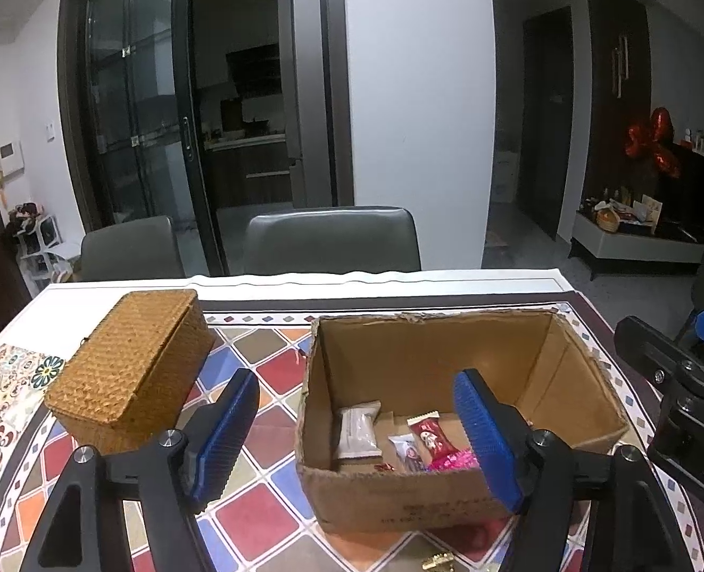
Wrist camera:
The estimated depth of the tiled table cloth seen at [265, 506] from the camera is 26.8 centimetres.
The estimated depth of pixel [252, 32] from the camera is 248.8 centimetres.
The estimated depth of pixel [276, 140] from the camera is 299.1 centimetres.
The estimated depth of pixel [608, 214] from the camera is 168.6 centimetres.
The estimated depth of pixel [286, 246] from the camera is 68.2 centimetres.
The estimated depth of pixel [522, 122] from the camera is 283.0 centimetres.
